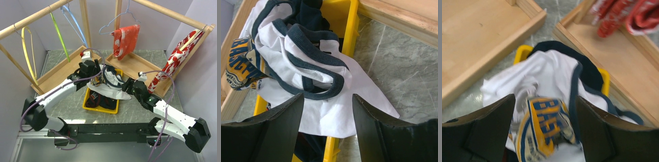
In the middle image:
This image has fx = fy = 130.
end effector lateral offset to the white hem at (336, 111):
right: 1.3 cm
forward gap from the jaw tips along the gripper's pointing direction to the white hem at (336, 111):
1.7 cm
